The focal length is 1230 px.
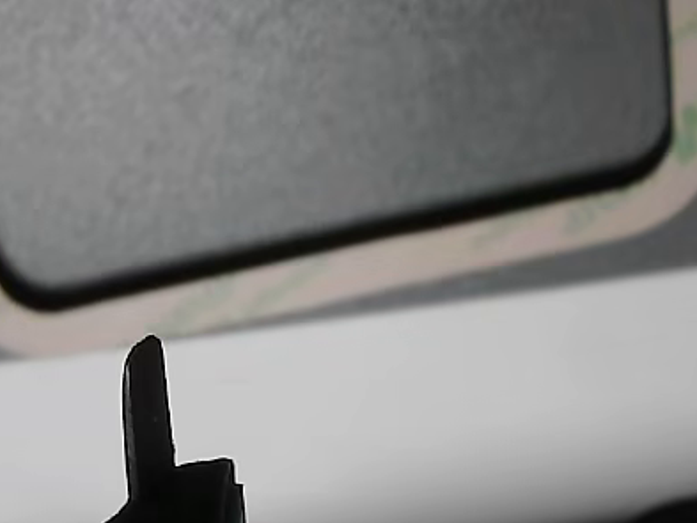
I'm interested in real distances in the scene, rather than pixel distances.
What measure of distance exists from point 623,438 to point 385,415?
0.197 ft

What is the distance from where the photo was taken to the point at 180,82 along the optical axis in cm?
22.4

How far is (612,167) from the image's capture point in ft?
0.79

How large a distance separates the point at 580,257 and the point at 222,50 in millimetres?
88

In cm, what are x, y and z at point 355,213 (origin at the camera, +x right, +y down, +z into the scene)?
(0.1, -0.9, 24.4)

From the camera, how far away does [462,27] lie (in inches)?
8.69

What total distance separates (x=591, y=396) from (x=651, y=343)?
0.064 feet

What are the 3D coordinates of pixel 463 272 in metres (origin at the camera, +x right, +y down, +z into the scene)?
(0.024, 0.002, 0.254)

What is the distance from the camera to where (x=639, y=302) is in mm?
264

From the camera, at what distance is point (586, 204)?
0.24 m

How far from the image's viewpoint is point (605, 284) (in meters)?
0.26

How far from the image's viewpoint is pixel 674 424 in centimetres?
28.8

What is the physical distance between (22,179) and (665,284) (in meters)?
0.14

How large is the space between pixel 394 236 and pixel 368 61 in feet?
0.13

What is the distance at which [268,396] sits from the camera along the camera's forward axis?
0.27 metres

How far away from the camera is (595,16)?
22.1cm

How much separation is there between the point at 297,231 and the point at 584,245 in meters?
0.06

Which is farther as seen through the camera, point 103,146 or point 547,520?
point 547,520

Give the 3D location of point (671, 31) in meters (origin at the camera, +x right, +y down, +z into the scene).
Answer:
(0.061, -0.044, 0.222)
